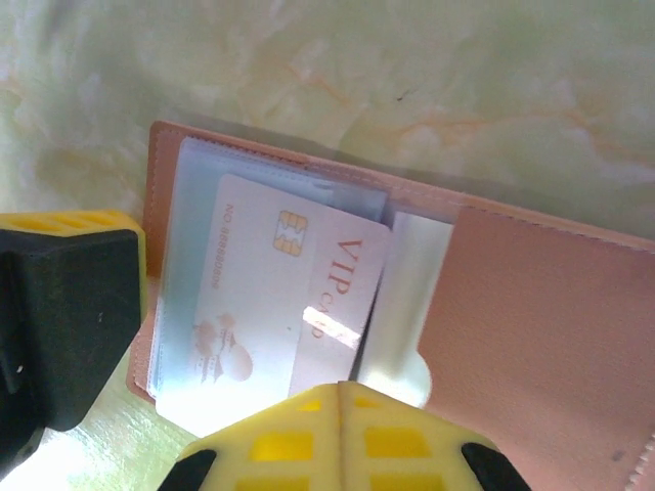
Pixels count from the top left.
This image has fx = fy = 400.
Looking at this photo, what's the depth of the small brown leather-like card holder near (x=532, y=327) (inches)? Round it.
4in.
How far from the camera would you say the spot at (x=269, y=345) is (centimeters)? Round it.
13cm.
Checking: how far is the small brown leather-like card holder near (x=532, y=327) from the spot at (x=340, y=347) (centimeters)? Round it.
5cm.
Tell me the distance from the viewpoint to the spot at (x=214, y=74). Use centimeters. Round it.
13cm.
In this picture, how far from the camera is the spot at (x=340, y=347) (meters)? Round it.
0.12m.
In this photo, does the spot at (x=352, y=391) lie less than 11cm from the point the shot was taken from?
Yes.
